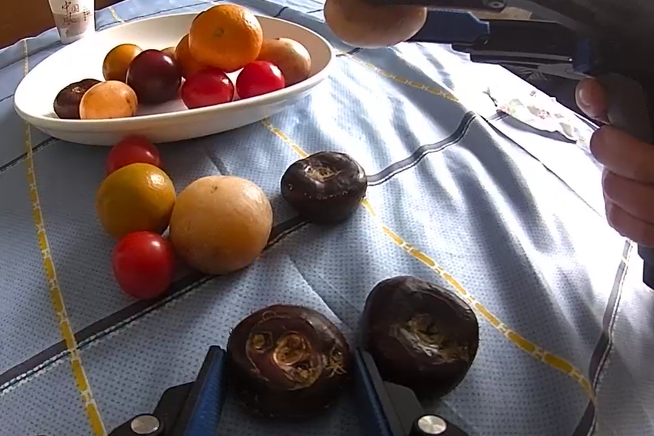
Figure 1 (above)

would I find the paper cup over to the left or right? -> left
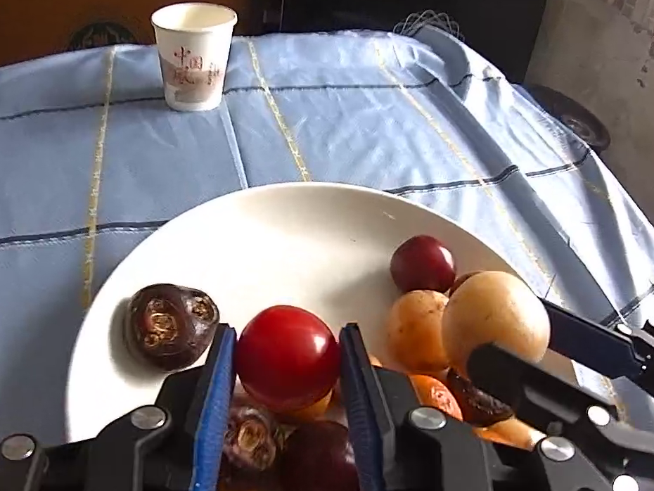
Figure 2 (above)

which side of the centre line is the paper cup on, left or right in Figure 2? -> left
